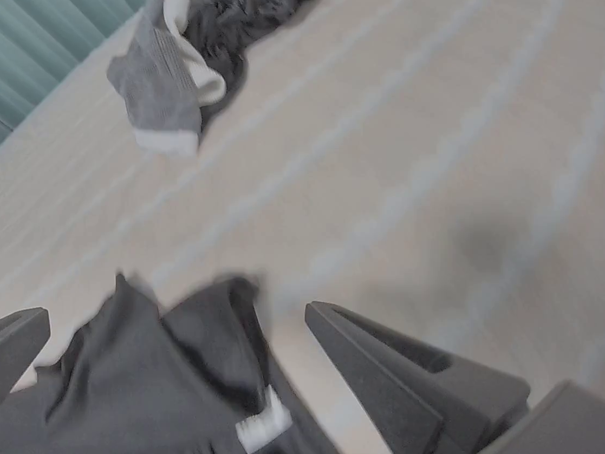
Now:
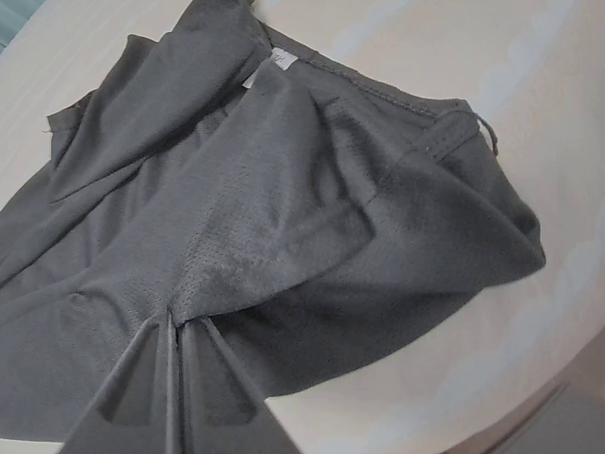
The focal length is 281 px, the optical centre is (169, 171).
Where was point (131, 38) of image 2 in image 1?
[120, 282]
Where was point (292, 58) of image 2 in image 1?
[285, 416]
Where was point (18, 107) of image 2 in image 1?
[10, 256]
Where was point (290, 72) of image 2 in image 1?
[281, 434]
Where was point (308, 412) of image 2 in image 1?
out of view
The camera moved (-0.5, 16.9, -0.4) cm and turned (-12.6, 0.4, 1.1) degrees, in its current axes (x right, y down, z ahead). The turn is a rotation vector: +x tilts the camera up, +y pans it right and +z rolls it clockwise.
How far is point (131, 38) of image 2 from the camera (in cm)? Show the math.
Same point in image 1: (120, 282)
Lens distortion: too large to triangulate
Estimated depth: about 24.3 cm
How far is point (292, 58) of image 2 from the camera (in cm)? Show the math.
Same point in image 1: (285, 416)
Lens distortion: too large to triangulate
Estimated depth: about 14.8 cm
